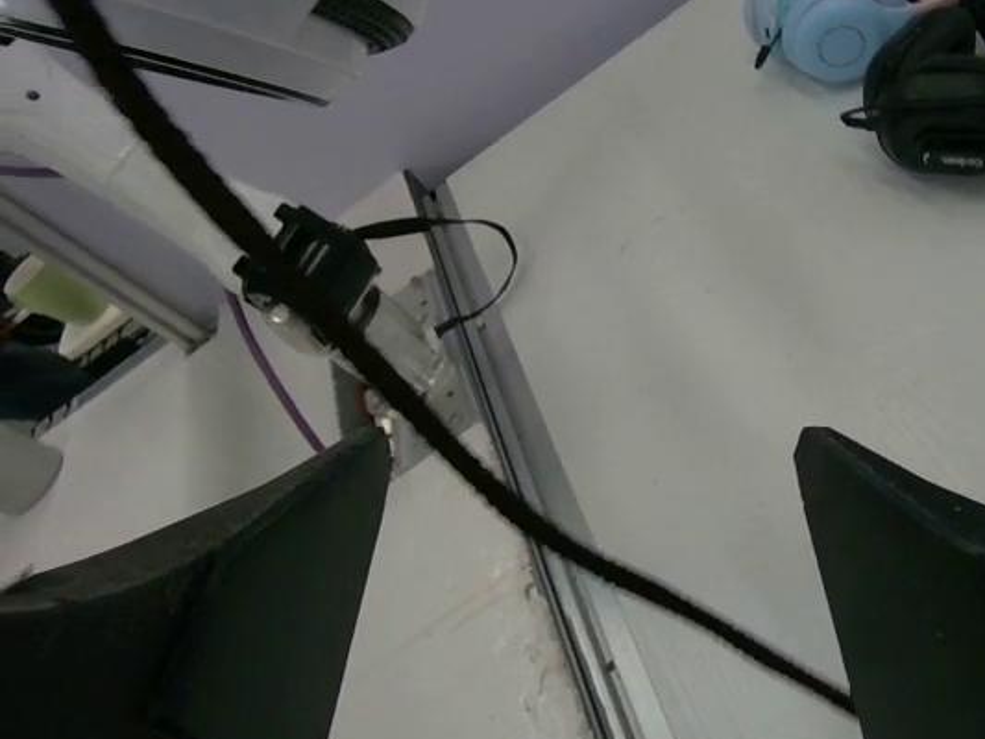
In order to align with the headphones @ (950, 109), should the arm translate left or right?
right
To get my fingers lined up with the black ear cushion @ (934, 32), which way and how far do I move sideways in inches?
right: 8.3
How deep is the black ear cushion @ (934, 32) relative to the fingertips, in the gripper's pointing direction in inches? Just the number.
13.8
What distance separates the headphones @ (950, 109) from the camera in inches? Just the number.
16.5
